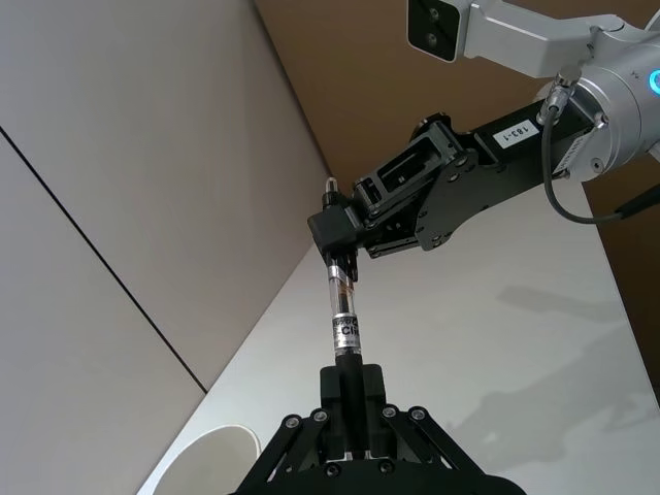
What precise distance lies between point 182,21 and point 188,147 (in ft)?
0.689

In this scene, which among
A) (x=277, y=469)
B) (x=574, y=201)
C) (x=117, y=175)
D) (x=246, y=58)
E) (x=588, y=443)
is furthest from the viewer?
(x=246, y=58)

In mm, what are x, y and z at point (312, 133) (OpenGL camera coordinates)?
(-43, 245, -924)

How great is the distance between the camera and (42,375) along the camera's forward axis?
39.8 centimetres

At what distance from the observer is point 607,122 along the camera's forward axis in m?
0.188

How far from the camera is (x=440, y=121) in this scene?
0.174m

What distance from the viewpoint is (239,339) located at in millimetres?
634

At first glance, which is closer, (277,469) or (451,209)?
(277,469)

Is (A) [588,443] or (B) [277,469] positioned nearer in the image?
(B) [277,469]

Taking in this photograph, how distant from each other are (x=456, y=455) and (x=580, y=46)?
0.234 meters

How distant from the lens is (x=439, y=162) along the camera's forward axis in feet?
0.548

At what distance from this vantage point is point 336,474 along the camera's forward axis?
0.370 ft

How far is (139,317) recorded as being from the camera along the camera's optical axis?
498mm

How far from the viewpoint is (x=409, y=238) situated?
8.14 inches

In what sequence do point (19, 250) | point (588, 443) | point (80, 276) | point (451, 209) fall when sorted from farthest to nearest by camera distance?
point (80, 276), point (19, 250), point (588, 443), point (451, 209)

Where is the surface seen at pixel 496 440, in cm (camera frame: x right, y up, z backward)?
(14.6, -17.6, -35.6)

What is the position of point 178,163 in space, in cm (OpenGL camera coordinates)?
(-22.3, 11.4, -59.1)

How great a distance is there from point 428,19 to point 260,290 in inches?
20.78

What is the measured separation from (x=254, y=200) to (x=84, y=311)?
0.348 metres

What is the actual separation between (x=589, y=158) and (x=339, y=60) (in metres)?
0.664

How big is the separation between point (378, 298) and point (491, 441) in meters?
0.277

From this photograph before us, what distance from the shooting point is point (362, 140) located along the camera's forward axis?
2.820 ft
